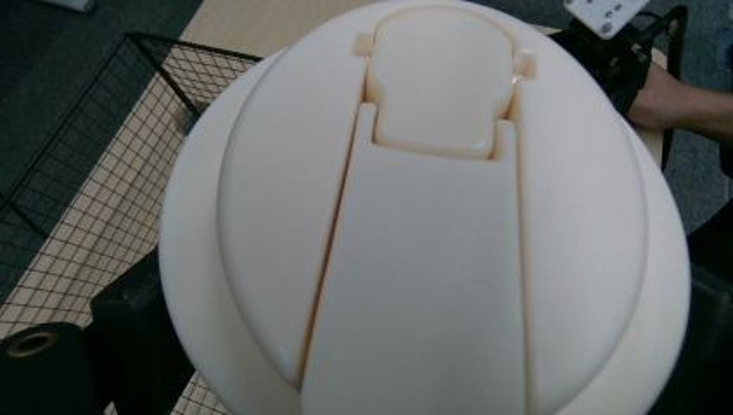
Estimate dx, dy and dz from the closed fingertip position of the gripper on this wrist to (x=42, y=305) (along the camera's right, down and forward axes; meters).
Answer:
(-0.339, 0.092, 0.265)

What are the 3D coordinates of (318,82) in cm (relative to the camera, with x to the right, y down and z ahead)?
(-0.9, -2.3, 6.9)

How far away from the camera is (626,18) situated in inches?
11.03

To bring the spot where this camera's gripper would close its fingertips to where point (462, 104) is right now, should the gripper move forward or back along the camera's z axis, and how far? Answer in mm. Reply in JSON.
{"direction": "back", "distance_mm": 49}

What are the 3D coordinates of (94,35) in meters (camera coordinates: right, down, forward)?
(-1.040, -0.658, 1.420)

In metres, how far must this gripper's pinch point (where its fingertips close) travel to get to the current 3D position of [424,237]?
0.059

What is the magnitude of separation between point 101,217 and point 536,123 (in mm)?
479

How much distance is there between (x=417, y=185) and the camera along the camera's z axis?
5.8 cm

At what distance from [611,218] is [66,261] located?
49.8 cm

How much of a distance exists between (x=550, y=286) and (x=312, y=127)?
4.5 centimetres

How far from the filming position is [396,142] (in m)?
0.062

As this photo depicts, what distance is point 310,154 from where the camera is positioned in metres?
0.062

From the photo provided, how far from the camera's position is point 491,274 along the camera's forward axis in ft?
0.173

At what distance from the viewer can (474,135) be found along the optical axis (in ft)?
0.203

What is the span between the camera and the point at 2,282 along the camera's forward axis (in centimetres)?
105.2

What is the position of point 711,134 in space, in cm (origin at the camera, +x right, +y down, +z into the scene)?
(34.0, -7.3, 36.8)

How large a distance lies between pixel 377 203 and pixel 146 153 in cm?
46.9

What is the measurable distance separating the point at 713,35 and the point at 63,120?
162.6cm

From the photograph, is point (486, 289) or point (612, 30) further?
point (612, 30)

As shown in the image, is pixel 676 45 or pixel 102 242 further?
pixel 102 242

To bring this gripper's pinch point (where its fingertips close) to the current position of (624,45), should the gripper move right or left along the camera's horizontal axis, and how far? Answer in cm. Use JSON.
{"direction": "right", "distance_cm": 19.7}

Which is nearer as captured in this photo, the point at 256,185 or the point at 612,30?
the point at 256,185

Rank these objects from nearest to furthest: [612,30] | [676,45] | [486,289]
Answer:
[486,289] → [612,30] → [676,45]

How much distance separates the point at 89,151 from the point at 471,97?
145.9 cm

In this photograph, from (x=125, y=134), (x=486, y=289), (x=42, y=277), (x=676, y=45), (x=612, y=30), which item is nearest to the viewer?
(x=486, y=289)

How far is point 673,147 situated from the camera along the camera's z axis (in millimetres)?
1031

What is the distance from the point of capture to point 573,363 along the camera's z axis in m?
0.049
